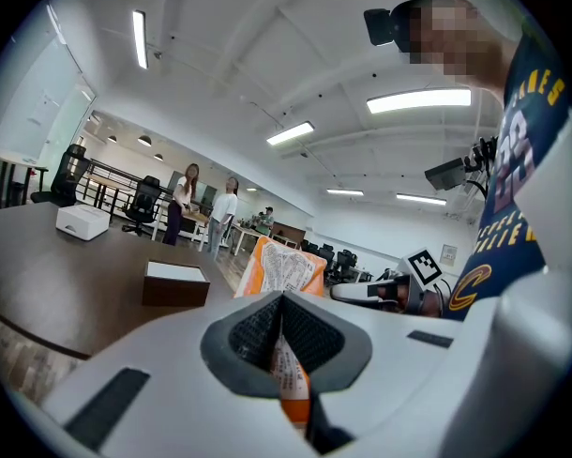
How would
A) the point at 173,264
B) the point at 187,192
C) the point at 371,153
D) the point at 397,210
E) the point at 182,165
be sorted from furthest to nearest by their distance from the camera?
the point at 182,165 > the point at 397,210 > the point at 371,153 > the point at 187,192 > the point at 173,264

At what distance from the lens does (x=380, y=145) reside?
2475 millimetres

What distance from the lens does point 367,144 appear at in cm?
251.4

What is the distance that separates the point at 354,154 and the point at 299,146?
1.542 metres

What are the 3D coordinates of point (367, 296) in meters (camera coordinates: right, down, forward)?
(0.123, 0.103, 0.189)

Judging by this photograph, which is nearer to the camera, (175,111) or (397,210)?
(175,111)

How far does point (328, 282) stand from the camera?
13.492ft

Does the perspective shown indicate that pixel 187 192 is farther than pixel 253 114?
No

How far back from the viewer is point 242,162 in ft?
12.198

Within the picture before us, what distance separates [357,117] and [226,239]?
15.457 feet

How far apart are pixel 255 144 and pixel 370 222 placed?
4.585m

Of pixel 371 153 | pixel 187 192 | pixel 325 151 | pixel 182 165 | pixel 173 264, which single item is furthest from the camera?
pixel 182 165

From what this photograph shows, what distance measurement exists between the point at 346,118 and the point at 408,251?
4038 mm

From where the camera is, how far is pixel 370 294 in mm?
188

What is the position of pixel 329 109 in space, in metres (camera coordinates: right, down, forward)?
(0.880, -2.341, 2.206)

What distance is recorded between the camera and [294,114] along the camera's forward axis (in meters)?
2.612

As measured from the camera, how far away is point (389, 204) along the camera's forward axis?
411.5cm

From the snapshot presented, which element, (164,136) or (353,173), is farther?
(353,173)

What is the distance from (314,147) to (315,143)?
0.963 ft

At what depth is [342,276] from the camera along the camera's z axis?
11.904 feet

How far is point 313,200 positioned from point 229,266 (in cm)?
453.5

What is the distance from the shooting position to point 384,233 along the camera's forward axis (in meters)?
4.143

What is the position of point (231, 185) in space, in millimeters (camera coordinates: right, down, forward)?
(-927, -739, 2231)
